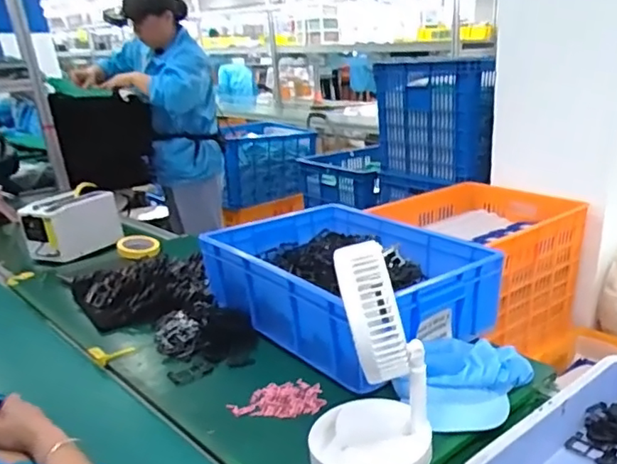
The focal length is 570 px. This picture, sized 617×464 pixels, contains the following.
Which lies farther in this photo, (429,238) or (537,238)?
(537,238)

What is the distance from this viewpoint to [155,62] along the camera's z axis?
6.986ft

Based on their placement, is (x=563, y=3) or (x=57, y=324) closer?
(x=57, y=324)

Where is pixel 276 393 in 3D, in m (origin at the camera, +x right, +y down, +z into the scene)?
(-0.048, 0.249, 0.855)

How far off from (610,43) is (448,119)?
0.55 metres

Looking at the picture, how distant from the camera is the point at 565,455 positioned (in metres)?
0.68

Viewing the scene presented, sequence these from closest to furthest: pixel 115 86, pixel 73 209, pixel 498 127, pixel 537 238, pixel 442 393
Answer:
pixel 442 393 < pixel 537 238 < pixel 73 209 < pixel 498 127 < pixel 115 86

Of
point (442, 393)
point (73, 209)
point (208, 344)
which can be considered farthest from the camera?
point (73, 209)

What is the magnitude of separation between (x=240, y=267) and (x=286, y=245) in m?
0.21

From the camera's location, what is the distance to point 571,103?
156.5cm

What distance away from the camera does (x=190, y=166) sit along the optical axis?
2.36 meters

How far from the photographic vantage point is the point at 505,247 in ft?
4.51

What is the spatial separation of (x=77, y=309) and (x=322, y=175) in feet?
4.47

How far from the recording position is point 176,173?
2379mm

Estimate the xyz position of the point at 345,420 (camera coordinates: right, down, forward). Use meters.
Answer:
(0.052, 0.267, 0.775)

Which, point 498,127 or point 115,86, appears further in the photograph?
point 115,86

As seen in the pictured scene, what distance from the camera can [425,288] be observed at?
85.4cm

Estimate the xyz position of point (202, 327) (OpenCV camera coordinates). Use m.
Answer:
(-0.188, 0.179, 1.057)

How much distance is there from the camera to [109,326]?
114.9cm

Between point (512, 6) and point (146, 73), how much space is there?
4.201 feet

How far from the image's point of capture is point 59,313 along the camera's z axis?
1253 millimetres

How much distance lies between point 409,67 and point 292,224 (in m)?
0.90

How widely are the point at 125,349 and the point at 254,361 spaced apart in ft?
0.83
